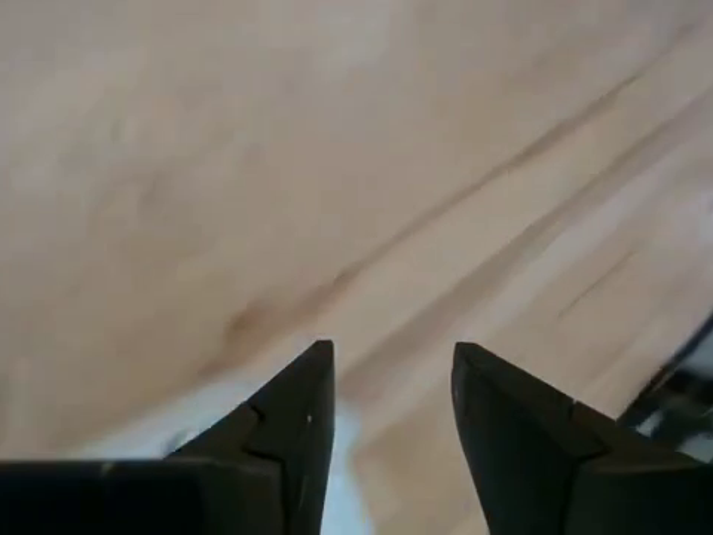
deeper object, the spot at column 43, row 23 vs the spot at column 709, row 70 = spot at column 709, row 70
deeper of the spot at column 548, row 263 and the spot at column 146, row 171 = spot at column 548, row 263
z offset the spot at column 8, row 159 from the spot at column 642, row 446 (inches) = 5
